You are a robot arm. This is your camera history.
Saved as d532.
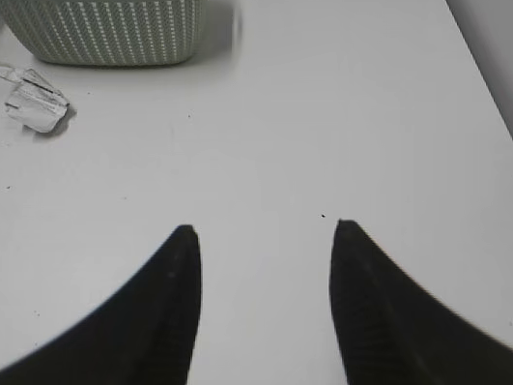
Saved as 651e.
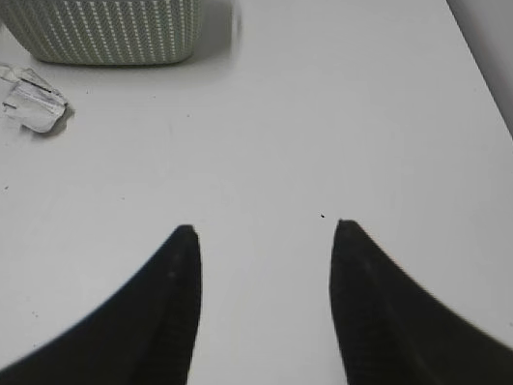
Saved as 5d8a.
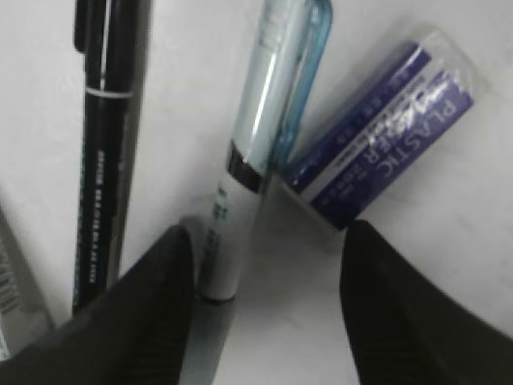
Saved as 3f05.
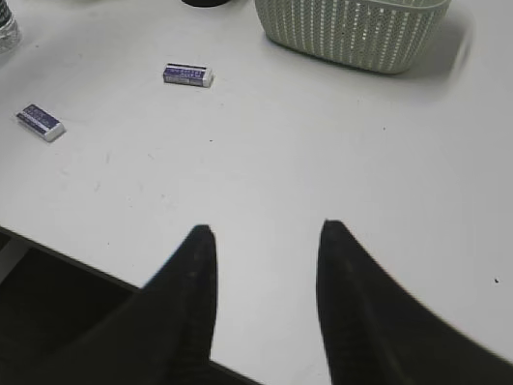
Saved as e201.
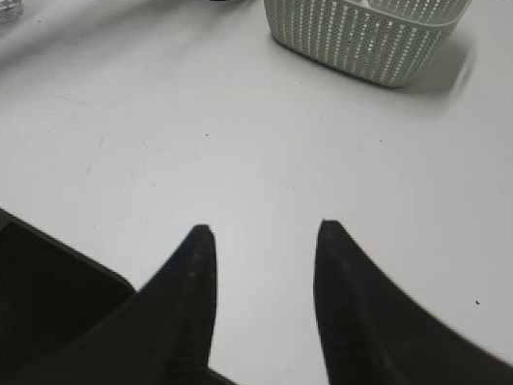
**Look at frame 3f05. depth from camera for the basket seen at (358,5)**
41.7 cm

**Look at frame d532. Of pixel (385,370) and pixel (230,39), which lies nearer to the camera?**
pixel (385,370)

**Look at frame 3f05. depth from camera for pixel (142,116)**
46.5 cm

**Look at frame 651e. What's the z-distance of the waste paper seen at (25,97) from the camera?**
44.1 cm

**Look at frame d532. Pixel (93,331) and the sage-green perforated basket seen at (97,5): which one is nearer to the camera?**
pixel (93,331)

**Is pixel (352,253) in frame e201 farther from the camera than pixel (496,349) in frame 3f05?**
no

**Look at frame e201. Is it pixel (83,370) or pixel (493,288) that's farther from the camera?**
pixel (493,288)

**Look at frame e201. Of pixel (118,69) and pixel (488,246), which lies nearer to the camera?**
pixel (488,246)

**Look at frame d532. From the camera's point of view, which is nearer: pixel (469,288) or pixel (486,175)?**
pixel (469,288)

